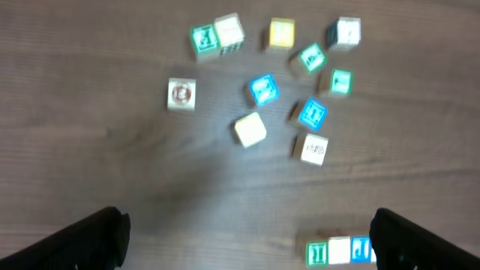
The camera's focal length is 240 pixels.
Suppose the camera faces due south. Is the plain pale cube at pixel (250, 130) on the east or west side of the patterned cube at pixel (343, 32)?
Answer:
east
If a hand at the photo's centre reaches for the patterned cube at pixel (343, 32), does it go left or right?
Answer:
right
